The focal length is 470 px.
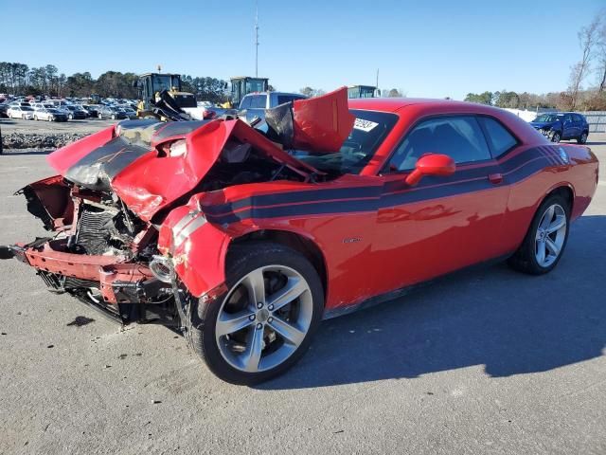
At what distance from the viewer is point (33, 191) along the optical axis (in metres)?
3.70

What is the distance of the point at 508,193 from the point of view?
3.90m

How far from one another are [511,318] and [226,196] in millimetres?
2481

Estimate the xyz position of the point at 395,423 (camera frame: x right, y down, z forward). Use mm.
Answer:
(478, 1013, 2420)

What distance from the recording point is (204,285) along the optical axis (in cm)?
229

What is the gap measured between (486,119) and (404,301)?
171cm

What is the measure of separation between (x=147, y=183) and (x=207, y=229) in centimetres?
76

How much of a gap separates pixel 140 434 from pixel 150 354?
2.44 feet

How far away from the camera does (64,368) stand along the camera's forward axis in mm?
2779

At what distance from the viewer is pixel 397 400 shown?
2.61 metres

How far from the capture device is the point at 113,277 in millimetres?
2506

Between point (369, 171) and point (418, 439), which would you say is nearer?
point (418, 439)

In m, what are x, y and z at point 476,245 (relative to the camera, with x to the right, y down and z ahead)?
(1.41, 0.15, 3.78)

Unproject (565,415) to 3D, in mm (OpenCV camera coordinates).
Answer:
(1424, 1019, 2531)

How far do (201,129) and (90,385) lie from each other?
161 centimetres

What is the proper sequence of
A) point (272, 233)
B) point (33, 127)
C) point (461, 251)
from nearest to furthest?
point (272, 233), point (461, 251), point (33, 127)

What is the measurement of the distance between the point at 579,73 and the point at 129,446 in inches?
2568

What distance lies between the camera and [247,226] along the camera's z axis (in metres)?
2.49

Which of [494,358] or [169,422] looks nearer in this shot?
[169,422]

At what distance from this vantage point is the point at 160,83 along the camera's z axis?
85.9ft

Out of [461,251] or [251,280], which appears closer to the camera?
[251,280]

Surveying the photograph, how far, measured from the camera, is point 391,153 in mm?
3227

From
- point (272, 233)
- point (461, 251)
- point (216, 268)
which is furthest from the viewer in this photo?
point (461, 251)
